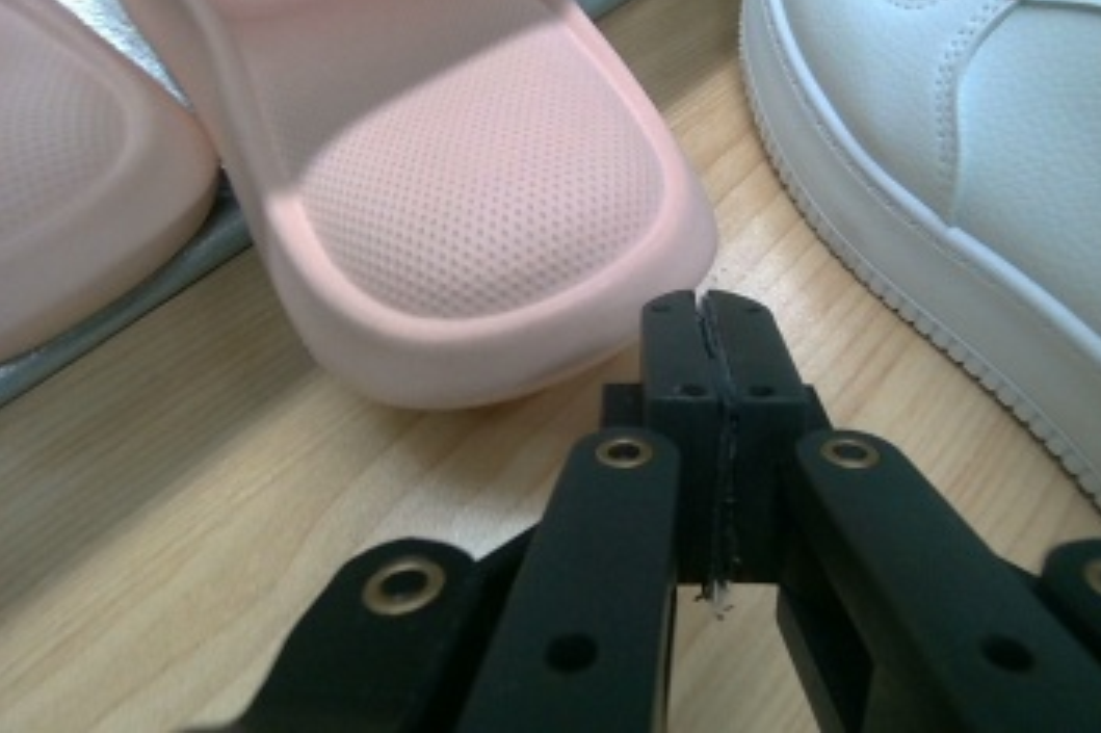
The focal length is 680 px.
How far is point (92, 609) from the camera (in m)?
0.131
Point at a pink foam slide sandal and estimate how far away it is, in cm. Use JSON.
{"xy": [469, 191], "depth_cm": 12.6}
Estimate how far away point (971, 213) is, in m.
0.144
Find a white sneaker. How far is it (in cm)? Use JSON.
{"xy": [1043, 138], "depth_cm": 13.2}
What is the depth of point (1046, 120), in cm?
13.1
